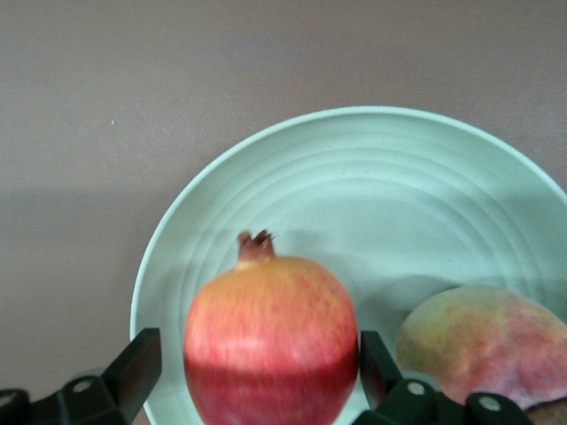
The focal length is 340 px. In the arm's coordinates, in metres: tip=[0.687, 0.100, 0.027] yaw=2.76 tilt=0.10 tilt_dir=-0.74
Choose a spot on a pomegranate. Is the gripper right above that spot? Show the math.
Pomegranate: pixel (270, 341)
Spot straight below the gripper: (263, 338)
Gap right in the picture: about 0.009 m
Gap up in the picture: about 0.021 m
Picture right, in the arm's axes = (cos(yaw), sin(yaw)) = (cos(2.76), sin(2.76)) = (-0.928, 0.372)
Picture up, in the arm's axes = (-sin(yaw), cos(yaw)) = (-0.372, -0.928)
Move = gap right * picture right + gap up * picture up = 0.009 * (-0.928, 0.372) + 0.021 * (-0.372, -0.928) = (-0.016, -0.016) m
New position = tip + move = (0.687, 0.100) + (-0.016, -0.016) = (0.671, 0.084) m
Distance to move = sqrt((-0.016)^2 + (-0.016)^2) = 0.023 m
Lined up (within 0.02 m)? 0.023 >= 0.02, so no
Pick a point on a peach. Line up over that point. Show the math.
Peach: pixel (483, 341)
Spot straight below the gripper: (263, 338)
Gap right in the picture: about 0.085 m
Gap up in the picture: about 0.016 m
Picture right, in the arm's axes = (cos(yaw), sin(yaw)) = (cos(2.76), sin(2.76)) = (-0.928, 0.372)
Picture up, in the arm's axes = (-sin(yaw), cos(yaw)) = (-0.372, -0.928)
Move = gap right * picture right + gap up * picture up = 0.085 * (-0.928, 0.372) + 0.016 * (-0.372, -0.928) = (-0.085, 0.017) m
New position = tip + move = (0.687, 0.100) + (-0.085, 0.017) = (0.602, 0.117) m
Distance to move = sqrt((-0.085)^2 + 0.017^2) = 0.087 m
Already lined up (within 0.02 m)? 0.087 >= 0.02, so no
